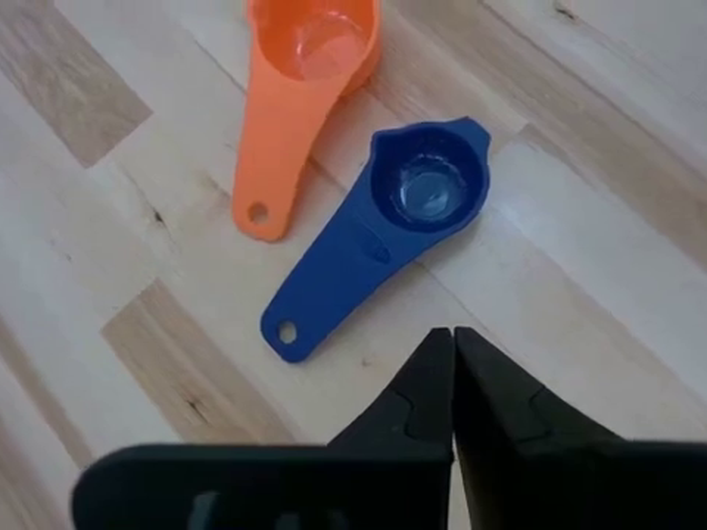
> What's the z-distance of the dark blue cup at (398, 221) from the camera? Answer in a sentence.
Relative to the camera, the dark blue cup at (398, 221) sits at a depth of 0.21 m.
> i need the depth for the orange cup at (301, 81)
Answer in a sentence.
From the lens, the orange cup at (301, 81) is about 0.22 m away.
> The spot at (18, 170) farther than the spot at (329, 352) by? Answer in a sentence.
The depth of the spot at (18, 170) exceeds that of the spot at (329, 352) by 0.05 m.
